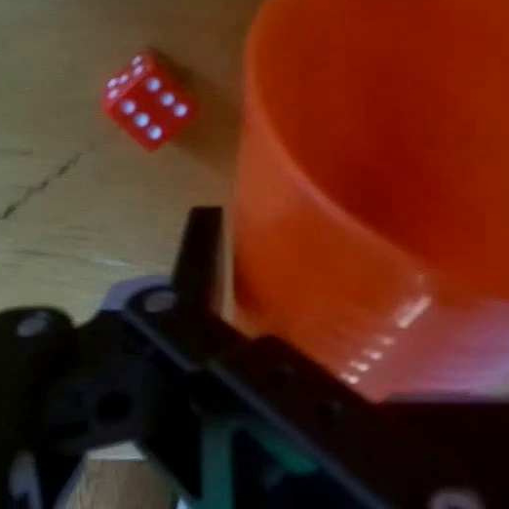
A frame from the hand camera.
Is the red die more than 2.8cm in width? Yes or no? no
